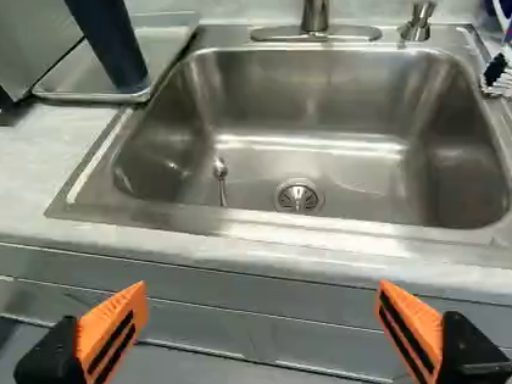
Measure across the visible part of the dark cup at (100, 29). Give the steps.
Physical size ≈ 7.6 cm
Edge pixels: (85, 37), (128, 15)
Apparent size = sqrt((128 - 85)^2 + (37 - 15)^2) = 48 px
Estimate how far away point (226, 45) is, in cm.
60.7
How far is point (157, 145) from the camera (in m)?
0.536
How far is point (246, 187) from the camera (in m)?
0.662
